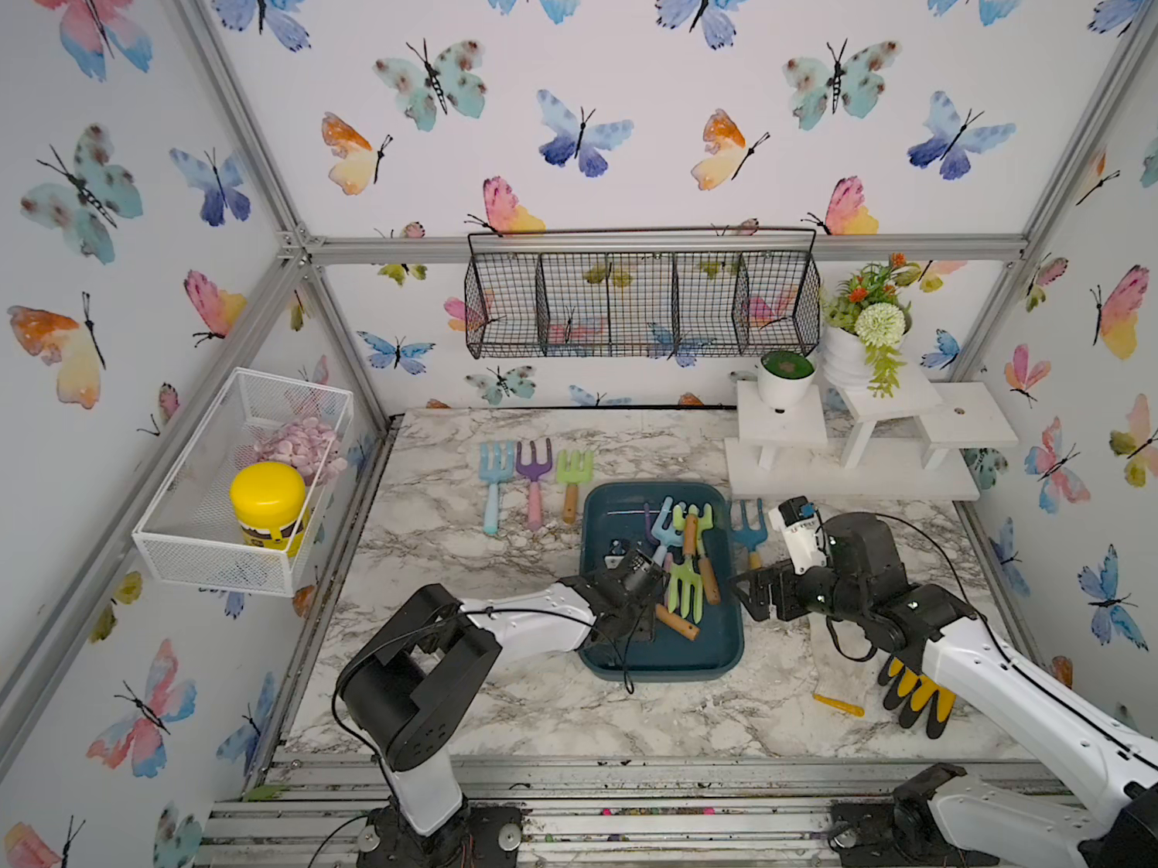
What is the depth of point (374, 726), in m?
0.468
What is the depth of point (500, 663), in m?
0.493
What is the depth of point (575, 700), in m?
0.871
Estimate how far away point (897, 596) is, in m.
0.608
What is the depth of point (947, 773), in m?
0.672
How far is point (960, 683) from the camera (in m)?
0.536
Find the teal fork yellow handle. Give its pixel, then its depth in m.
(748, 534), 1.059 m
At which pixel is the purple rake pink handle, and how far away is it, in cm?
(534, 493), 110.2 cm
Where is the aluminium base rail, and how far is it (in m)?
(667, 819), 0.781 m
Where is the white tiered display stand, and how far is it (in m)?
(893, 462), 1.132 m
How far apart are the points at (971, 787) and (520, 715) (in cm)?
57.6
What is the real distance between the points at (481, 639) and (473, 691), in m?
0.046
